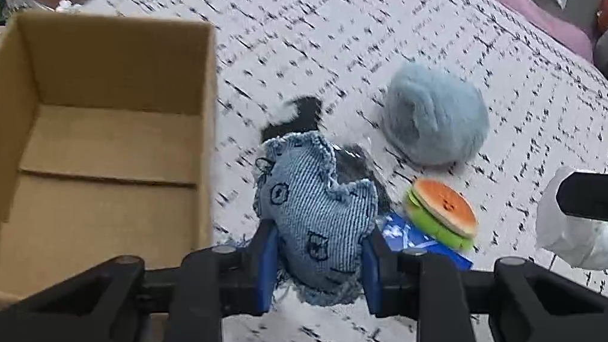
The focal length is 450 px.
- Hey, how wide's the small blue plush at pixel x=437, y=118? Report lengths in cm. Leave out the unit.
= 9.0
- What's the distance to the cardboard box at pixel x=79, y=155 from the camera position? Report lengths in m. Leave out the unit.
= 0.301
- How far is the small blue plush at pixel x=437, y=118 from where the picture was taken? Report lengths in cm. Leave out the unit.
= 33.8
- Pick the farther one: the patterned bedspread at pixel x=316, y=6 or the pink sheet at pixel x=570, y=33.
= pink sheet
